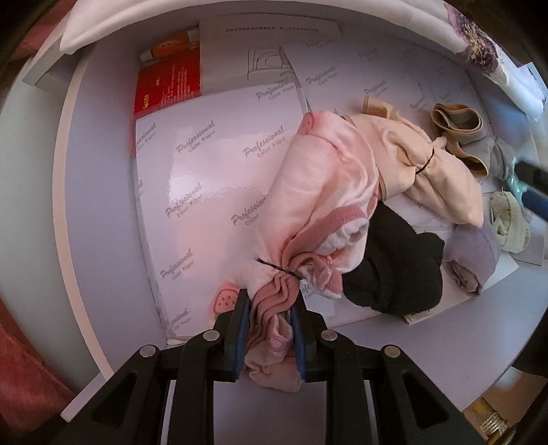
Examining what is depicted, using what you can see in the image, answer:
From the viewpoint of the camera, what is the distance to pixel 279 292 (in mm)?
100

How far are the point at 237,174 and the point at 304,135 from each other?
0.086m

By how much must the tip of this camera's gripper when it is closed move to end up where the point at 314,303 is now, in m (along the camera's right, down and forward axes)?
(0.040, 0.030, 0.047)

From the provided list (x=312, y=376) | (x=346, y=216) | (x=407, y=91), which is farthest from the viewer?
(x=407, y=91)

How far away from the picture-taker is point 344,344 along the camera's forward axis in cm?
7.0

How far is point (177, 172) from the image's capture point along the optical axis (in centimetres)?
17.8

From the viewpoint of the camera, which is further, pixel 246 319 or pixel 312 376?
pixel 246 319

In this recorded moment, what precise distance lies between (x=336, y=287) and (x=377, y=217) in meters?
0.092

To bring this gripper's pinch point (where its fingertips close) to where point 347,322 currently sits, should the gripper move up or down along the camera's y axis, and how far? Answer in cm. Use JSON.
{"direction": "down", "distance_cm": 5.5}

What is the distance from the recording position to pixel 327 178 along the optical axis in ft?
0.335

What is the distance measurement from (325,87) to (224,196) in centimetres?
14.9

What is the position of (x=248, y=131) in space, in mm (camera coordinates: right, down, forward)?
(-20, -89, 175)

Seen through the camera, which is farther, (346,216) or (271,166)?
(271,166)

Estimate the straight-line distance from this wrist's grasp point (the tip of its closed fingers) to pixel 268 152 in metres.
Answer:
0.113

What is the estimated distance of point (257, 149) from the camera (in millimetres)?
176

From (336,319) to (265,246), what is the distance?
0.415 feet

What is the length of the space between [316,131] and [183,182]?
129mm

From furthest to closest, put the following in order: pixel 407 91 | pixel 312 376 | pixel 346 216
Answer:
pixel 407 91 → pixel 346 216 → pixel 312 376

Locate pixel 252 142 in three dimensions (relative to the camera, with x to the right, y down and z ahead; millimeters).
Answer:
(-16, -78, 176)

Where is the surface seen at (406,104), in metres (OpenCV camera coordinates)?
(0.155, -0.144, 0.172)

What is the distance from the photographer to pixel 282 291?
10.0cm

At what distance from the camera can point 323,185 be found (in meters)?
0.102

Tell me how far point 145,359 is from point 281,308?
0.216 ft

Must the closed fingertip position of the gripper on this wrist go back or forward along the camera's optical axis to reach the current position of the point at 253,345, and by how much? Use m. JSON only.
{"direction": "back", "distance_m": 0.026}

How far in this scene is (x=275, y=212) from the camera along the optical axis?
106 millimetres

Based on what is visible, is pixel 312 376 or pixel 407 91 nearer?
pixel 312 376

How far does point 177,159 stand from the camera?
6.96 inches
